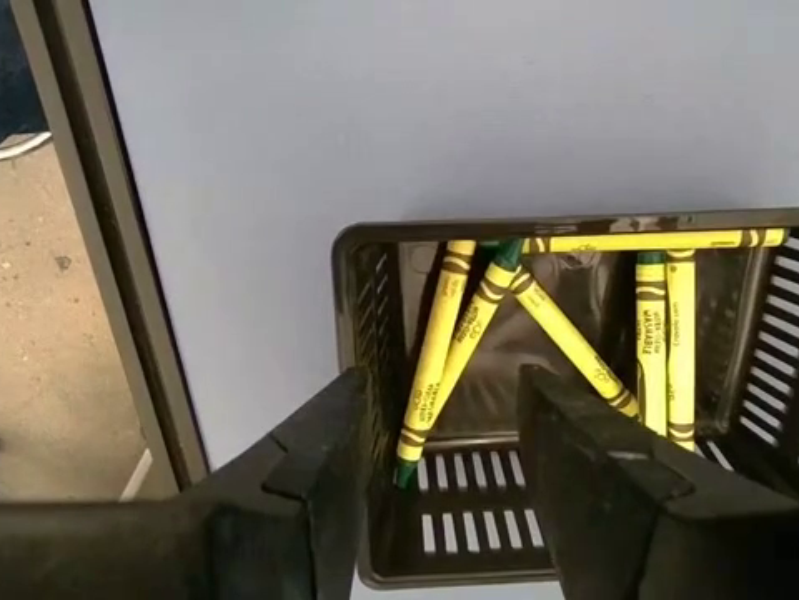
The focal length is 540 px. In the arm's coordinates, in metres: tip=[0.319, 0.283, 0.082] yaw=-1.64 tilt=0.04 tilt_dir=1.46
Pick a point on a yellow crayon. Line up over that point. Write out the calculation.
Yellow crayon: at (531, 297)
Where the gripper would land: (443, 284)
Error right in the picture ≈ 0.029 m
Error up in the picture ≈ -0.005 m
Picture right, in the arm's axes = (cos(yaw), sin(yaw)) = (cos(-1.64), sin(-1.64)) = (-0.069, -0.998)
Picture up, in the arm's axes = (-sin(yaw), cos(yaw)) = (0.998, -0.069)
Move = error right × picture right + error up × picture up = 0.029 × (-0.069, -0.998) + (-0.005) × (0.998, -0.069) = (-0.007, -0.029) m
Goal = tip + move = (0.319, 0.283) + (-0.007, -0.029) = (0.312, 0.254) m
Distance to move = √((-0.007)² + (-0.029)²) = 0.030 m
Lined up to begin with (within 0.02 m)? 0.030 ≥ 0.02, so no
